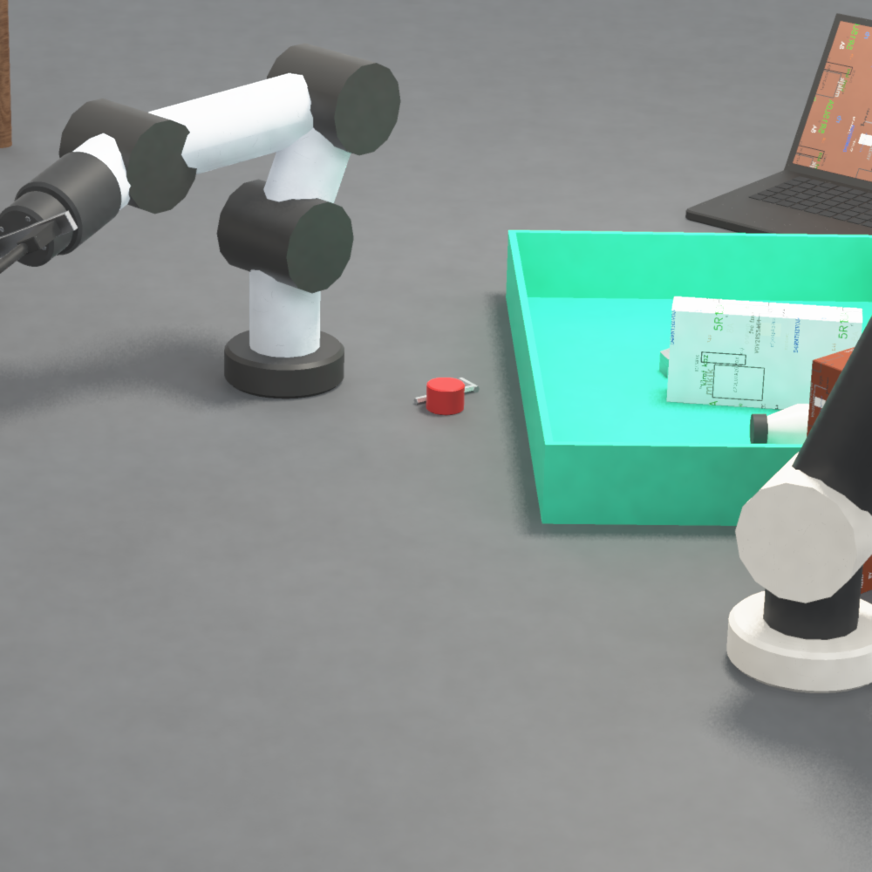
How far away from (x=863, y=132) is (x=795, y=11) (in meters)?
0.87

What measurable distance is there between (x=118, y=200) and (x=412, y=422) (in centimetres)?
35.1

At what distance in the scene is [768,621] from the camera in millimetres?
2409

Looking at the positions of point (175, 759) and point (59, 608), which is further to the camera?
point (59, 608)

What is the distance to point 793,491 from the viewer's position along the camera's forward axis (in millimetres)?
2332

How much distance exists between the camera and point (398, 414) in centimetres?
290.8

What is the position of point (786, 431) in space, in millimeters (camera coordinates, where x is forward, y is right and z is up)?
(2803, 323, 4)

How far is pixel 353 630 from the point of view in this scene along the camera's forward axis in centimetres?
246.5

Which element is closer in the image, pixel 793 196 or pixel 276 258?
pixel 276 258

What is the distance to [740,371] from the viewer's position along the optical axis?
292.7 centimetres

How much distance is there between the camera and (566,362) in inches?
119.85

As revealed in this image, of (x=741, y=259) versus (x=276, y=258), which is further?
(x=741, y=259)

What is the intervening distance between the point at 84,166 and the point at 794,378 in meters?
0.71

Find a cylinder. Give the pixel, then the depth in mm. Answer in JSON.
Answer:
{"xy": [445, 396], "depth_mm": 2901}

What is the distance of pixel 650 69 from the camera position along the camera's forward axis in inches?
161.89

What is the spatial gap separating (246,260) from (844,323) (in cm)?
57.4

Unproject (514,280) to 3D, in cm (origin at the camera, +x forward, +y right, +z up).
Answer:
(308.5, 8.0, 15.8)

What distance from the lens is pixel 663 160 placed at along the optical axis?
3.72 m
